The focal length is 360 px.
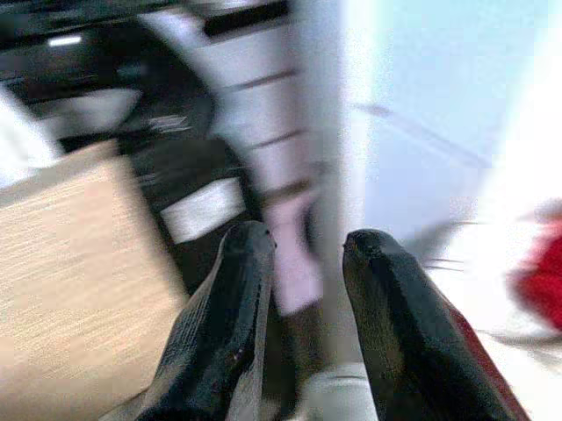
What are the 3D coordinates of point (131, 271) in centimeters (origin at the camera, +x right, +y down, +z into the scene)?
(-15.1, 6.6, 36.3)

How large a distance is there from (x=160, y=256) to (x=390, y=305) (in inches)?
13.41

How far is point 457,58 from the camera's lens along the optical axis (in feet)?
0.660

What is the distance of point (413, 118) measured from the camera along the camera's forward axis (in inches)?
9.99

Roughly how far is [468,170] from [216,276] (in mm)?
209

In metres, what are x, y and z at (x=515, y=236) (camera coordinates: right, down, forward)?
(0.162, 0.020, 0.240)

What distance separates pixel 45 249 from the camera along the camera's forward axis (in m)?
0.308

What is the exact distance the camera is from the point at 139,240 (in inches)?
13.80

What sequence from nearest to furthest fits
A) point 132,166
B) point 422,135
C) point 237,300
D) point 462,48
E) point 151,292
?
point 237,300
point 462,48
point 422,135
point 132,166
point 151,292

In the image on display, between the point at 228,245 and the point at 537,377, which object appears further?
the point at 537,377

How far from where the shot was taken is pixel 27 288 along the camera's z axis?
1.036ft

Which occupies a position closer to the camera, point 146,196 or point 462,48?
point 462,48

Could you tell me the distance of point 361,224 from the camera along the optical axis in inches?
15.38

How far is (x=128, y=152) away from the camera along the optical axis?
324 mm

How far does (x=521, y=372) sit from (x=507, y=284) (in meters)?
0.063

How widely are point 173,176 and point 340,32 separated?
0.644 feet

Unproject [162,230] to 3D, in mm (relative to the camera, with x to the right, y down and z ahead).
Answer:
(-118, 23, 360)

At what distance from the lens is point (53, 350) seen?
36.1cm

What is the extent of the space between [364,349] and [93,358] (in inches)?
15.99

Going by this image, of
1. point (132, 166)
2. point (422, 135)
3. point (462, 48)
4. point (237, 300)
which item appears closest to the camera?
point (237, 300)

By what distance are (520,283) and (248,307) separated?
0.823 feet

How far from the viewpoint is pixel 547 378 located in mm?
200

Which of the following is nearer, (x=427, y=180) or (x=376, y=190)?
(x=427, y=180)
